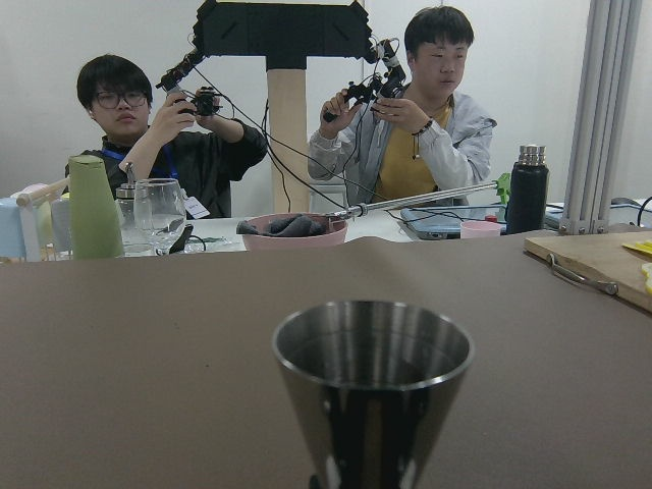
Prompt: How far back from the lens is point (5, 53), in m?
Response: 2.132 meters

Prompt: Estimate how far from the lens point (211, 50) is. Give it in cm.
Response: 115.6 centimeters

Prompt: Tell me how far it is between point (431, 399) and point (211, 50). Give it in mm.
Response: 1170 millimeters

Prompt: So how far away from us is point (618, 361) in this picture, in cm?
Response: 38.4 centimeters

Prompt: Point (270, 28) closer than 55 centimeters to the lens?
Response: No

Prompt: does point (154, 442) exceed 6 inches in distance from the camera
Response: Yes

